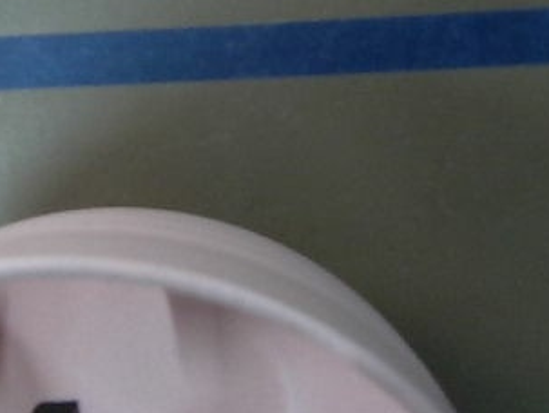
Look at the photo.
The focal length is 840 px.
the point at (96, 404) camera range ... 174 mm
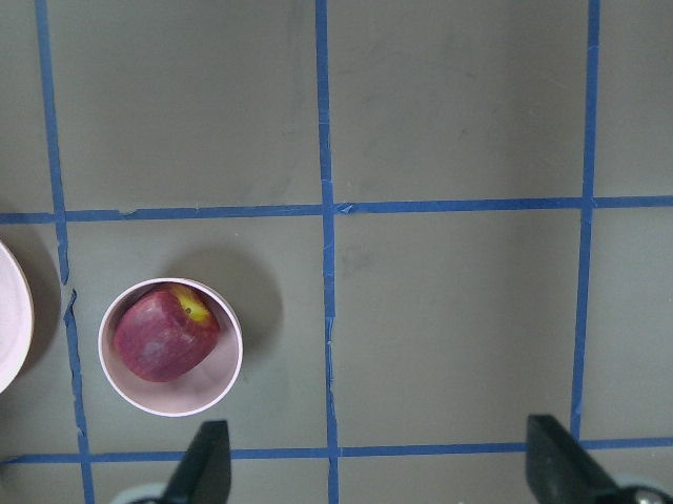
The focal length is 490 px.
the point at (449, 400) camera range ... 474 mm
